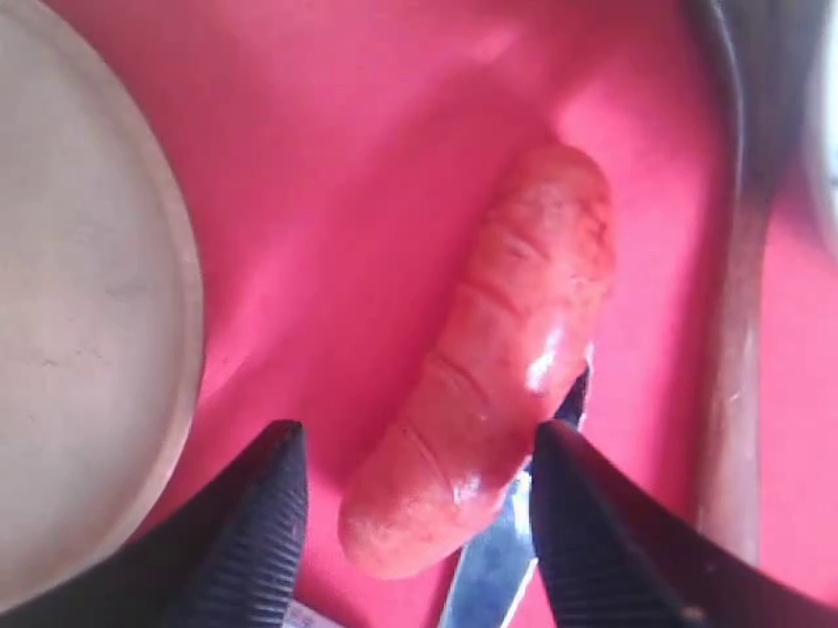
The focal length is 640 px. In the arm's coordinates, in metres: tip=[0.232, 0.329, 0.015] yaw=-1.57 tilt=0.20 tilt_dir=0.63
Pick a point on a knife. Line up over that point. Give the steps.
Knife: at (489, 584)
Going straight down, the gripper lands at: (426, 460)
Error right in the picture ≈ 0.013 m
Error up in the picture ≈ -0.039 m
Picture right, in the arm's axes = (cos(yaw), sin(yaw)) = (cos(-1.57), sin(-1.57)) = (0.001, -1.000)
Picture up, in the arm's axes = (-sin(yaw), cos(yaw)) = (1.000, 0.001)
Move = error right * picture right + error up * picture up = 0.013 * (0.001, -1.000) + (-0.039) * (1.000, 0.001) = (-0.039, -0.013) m
New position = tip + move = (0.232, 0.329) + (-0.039, -0.013) = (0.193, 0.316) m
Length of the move = sqrt((-0.039)^2 + (-0.013)^2) = 0.041 m
Already lined up (within 0.02 m)? 0.041 >= 0.02, so no
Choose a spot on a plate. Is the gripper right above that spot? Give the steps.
Plate: at (79, 327)
Going straight down, the gripper lands at: (426, 460)
Error right in the picture ≈ -0.079 m
Error up in the picture ≈ 0.018 m
Picture right, in the arm's axes = (cos(yaw), sin(yaw)) = (cos(-1.57), sin(-1.57)) = (0.001, -1.000)
Picture up, in the arm's axes = (-sin(yaw), cos(yaw)) = (1.000, 0.001)
Move = error right * picture right + error up * picture up = -0.079 * (0.001, -1.000) + 0.018 * (1.000, 0.001) = (0.018, 0.079) m
New position = tip + move = (0.232, 0.329) + (0.018, 0.079) = (0.250, 0.408) m
Length of the move = sqrt(0.018^2 + 0.079^2) = 0.081 m
Lined up (within 0.02 m)? 0.081 >= 0.02, so no
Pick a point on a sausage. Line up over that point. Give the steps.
Sausage: at (499, 366)
Going straight down, the gripper lands at: (426, 460)
Error right in the picture ≈ 0.013 m
Error up in the picture ≈ 0.020 m
Picture right, in the arm's axes = (cos(yaw), sin(yaw)) = (cos(-1.57), sin(-1.57)) = (0.001, -1.000)
Picture up, in the arm's axes = (-sin(yaw), cos(yaw)) = (1.000, 0.001)
Move = error right * picture right + error up * picture up = 0.013 * (0.001, -1.000) + 0.020 * (1.000, 0.001) = (0.020, -0.013) m
New position = tip + move = (0.232, 0.329) + (0.020, -0.013) = (0.252, 0.316) m
Length of the move = sqrt(0.020^2 + (-0.013)^2) = 0.024 m
Already lined up (within 0.02 m)? 0.024 >= 0.02, so no
